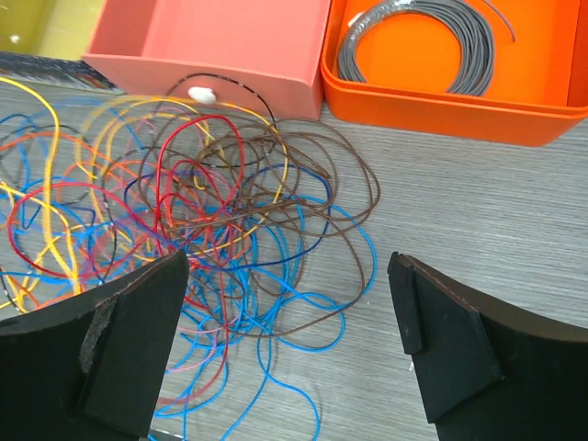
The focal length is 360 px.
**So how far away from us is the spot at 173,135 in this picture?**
31.0 cm

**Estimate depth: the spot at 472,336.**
8.4 cm

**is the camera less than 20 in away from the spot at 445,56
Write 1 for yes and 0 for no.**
1

